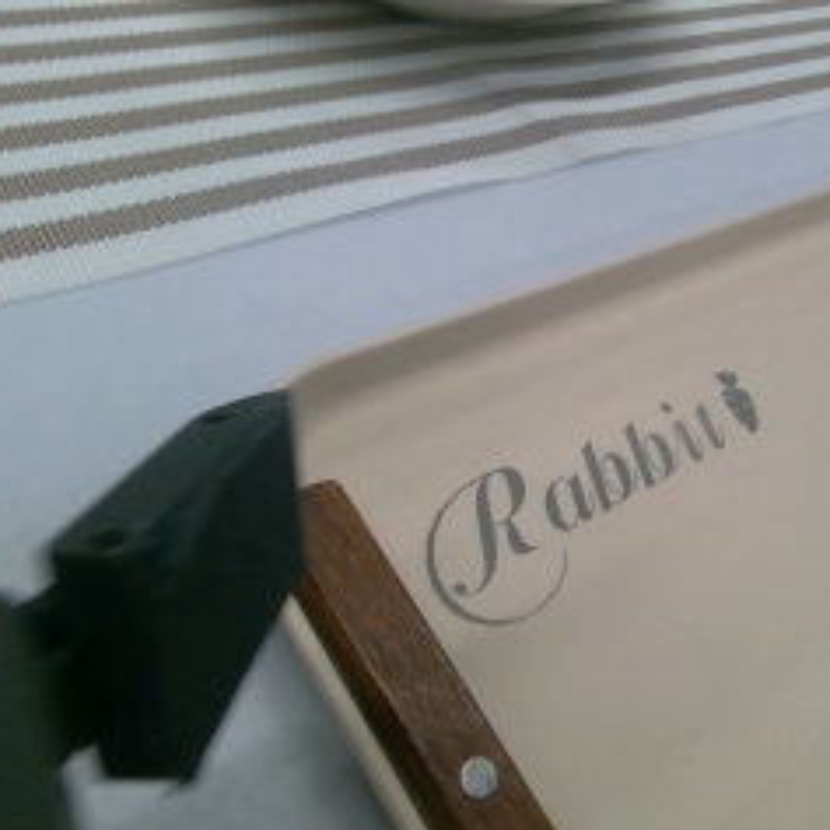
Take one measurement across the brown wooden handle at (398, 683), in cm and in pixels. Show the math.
Real span ~ 1.6 cm
Edges: (359, 708), (446, 655)
Span in pixels = sqrt((446 - 359)**2 + (708 - 655)**2) = 102 px
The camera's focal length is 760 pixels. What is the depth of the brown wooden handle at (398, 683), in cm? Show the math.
Depth = focal length * real span / span in pixels = 760 * 1.6 / 102 = 11.9 cm
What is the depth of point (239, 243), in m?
0.20
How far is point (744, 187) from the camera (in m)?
0.28
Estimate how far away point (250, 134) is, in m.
0.23
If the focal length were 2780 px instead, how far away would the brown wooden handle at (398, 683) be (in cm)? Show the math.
Depth = focal length * real span / span in pixels = 2780 * 1.6 / 102 = 43.6 cm
